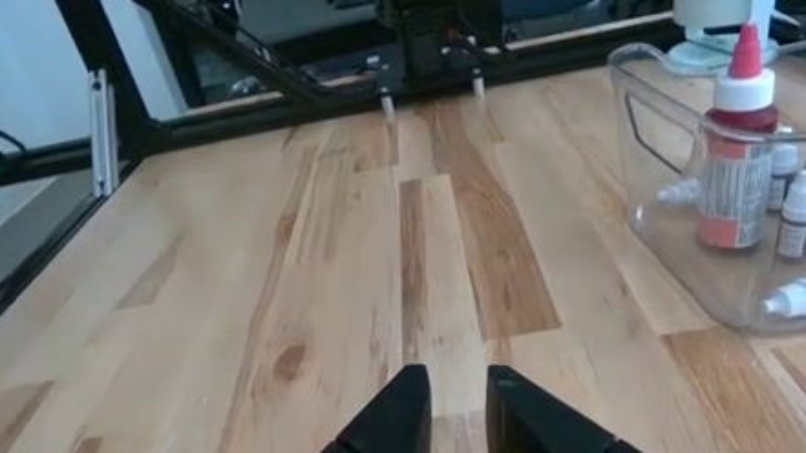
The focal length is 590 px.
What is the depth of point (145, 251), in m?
0.51
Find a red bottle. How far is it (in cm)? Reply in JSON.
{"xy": [735, 183], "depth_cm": 29.6}
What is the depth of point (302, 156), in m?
0.63
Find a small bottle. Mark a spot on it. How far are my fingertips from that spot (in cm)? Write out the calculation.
Where the fingertips would meet: at (457, 387), depth ~ 10.9 cm
Small bottle: at (801, 200), depth ~ 30.6 cm
Ahead = object depth - fingertip depth = 30.6 - 10.9 = 19.7 cm
Right of the fingertips ~ 19.9 cm
Down from the fingertips ~ -6.4 cm
Total distance = sqrt(ahead**2 + right**2 + down**2) = sqrt(19.7**2 + 19.9**2 + (-6.4)**2) = 28.7 cm
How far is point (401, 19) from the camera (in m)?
0.64
